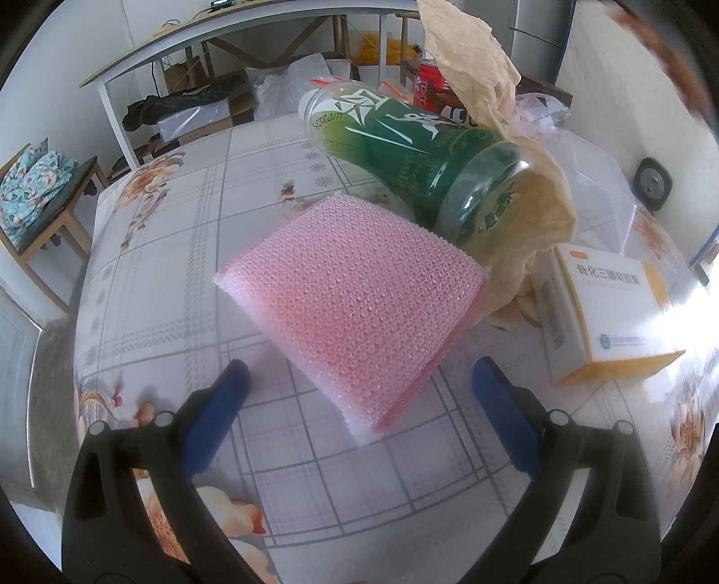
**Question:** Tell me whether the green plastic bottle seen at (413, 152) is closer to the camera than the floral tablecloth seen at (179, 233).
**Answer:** yes

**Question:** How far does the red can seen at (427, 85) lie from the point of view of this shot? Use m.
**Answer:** Looking through the camera, the red can seen at (427, 85) is about 0.188 m away.

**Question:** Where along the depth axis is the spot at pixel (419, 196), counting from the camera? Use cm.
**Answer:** The depth of the spot at pixel (419, 196) is 13.5 cm.

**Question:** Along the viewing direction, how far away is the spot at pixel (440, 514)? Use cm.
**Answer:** The z-distance from the camera to the spot at pixel (440, 514) is 8.6 cm.

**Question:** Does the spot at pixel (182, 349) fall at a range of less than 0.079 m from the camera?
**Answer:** no

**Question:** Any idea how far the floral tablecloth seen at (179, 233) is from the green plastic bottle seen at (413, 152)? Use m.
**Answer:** The direct distance between the floral tablecloth seen at (179, 233) and the green plastic bottle seen at (413, 152) works out to 0.186 m.

